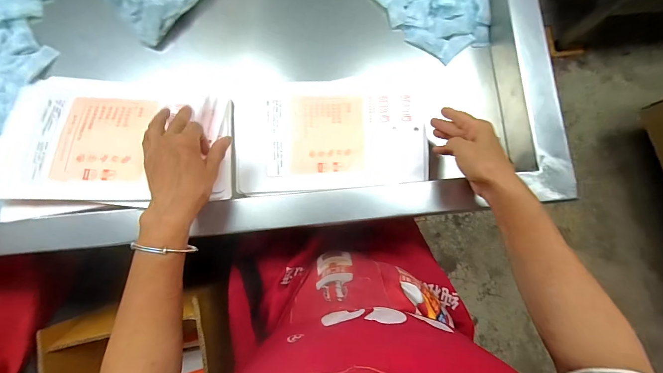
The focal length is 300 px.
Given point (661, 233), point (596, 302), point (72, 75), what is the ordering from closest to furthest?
point (596, 302) < point (72, 75) < point (661, 233)

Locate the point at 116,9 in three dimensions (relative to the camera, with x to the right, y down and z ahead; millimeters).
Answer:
(-323, -267, 454)

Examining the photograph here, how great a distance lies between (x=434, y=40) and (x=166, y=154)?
1.389ft

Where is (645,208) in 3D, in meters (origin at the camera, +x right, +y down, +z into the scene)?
(1.104, 0.078, 1.064)

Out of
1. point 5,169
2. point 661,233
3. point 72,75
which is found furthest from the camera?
point 661,233

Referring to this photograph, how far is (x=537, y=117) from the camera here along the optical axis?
16.47 inches

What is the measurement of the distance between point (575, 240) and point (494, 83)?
0.949m

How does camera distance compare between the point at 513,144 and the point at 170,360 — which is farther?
the point at 513,144

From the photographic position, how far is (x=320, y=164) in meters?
0.459

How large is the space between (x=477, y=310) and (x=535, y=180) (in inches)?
31.91

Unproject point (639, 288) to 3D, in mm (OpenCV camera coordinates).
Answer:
(1115, 370, 1093)

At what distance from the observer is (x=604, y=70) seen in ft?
3.643

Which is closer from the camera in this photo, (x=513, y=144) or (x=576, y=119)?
(x=513, y=144)

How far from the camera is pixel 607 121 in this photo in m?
1.088

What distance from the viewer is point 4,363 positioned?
1.637ft

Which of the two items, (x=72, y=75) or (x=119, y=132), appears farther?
(x=72, y=75)

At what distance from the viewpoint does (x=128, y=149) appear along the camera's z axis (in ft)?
1.303

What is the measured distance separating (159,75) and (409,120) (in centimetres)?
41.4

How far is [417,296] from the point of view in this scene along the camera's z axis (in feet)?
1.373

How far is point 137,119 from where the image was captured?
0.409 meters

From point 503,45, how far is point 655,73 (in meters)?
1.166

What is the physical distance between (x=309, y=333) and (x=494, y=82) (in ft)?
1.518

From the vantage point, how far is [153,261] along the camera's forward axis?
0.309m
